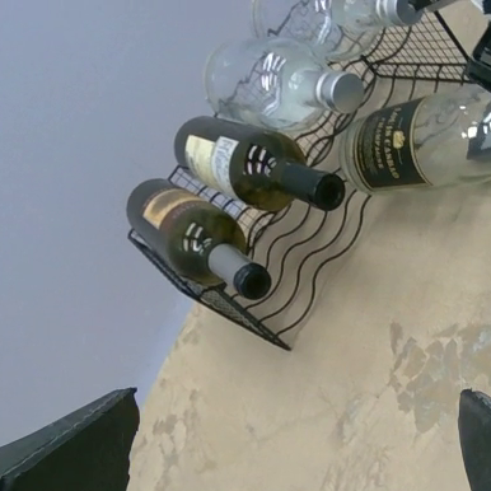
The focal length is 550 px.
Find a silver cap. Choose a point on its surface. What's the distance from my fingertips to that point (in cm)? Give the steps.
Where the fingertips would meet: pixel (296, 400), depth ≈ 14.8 cm
Silver cap: pixel (338, 83), depth ≈ 45.4 cm
Forward = object depth − fingertip depth = 45.4 − 14.8 = 30.6 cm
Right of the fingertips ≈ 1.8 cm
Down from the fingertips ≈ -21.3 cm
Total distance = √(forward² + right² + down²) = √(30.6² + 1.8² + (-21.3)²) = 37.3 cm
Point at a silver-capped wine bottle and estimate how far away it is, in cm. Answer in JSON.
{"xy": [447, 139], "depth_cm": 45.9}
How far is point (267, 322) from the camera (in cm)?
64.2
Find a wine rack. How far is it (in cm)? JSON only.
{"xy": [300, 235], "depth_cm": 68.5}
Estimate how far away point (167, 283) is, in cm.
78.4
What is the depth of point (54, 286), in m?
0.69
